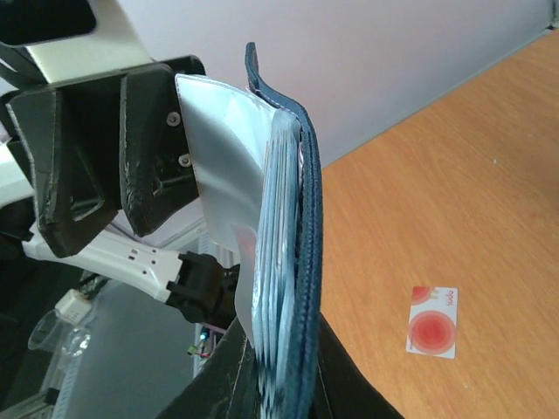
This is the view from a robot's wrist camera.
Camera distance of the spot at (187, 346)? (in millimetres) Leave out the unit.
609
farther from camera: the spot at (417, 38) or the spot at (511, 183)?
spot at (417, 38)
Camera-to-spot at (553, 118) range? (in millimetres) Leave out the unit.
490
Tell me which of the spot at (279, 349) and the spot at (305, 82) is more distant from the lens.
spot at (305, 82)
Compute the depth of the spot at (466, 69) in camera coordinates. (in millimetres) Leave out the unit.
690
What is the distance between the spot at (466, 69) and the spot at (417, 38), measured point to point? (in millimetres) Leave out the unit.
136
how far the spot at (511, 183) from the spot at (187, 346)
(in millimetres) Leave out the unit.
574
